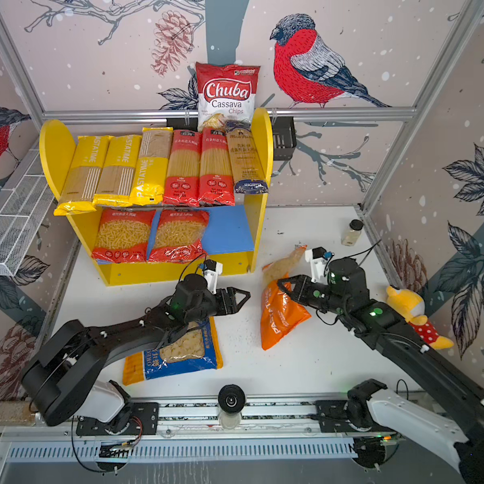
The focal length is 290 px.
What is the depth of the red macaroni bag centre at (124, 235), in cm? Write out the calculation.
Actual size ≈ 17.0 cm
Endpoints: (97, 231), (150, 239)
Size in the image = √((150 − 97)² + (239 − 231)²) = 54 px
Distance from the camera = focal length × actual size ÷ size in the image = 290 × 17.0 ÷ 54 = 91.3 cm
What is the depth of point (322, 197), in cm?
124.5
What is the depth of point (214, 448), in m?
0.709
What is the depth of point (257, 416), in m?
0.761
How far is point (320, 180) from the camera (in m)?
1.193
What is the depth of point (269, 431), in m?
0.733
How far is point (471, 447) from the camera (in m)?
0.461
